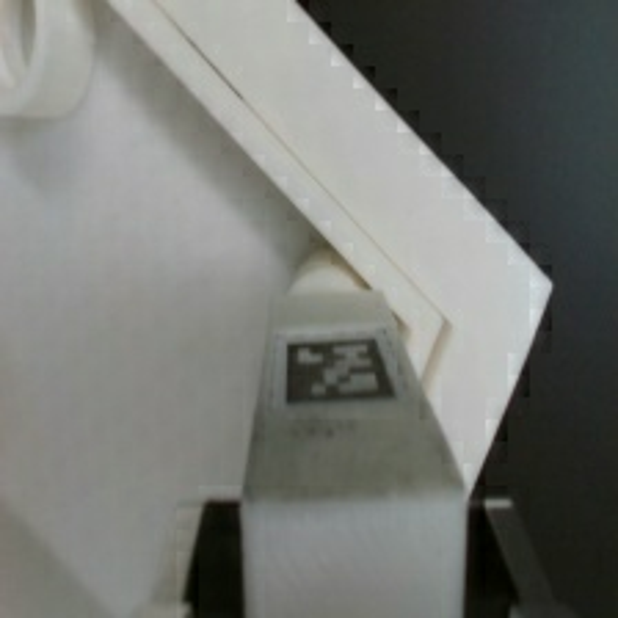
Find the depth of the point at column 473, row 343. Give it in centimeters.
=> The camera is 12.5 cm from the point at column 473, row 343.
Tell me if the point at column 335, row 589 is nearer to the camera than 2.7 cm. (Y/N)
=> N
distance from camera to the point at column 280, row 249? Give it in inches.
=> Maybe 6.1 in.
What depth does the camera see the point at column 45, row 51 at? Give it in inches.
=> Maybe 5.2 in.
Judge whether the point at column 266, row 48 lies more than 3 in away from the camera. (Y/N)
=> Y
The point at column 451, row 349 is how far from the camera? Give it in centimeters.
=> The depth is 12.7 cm.
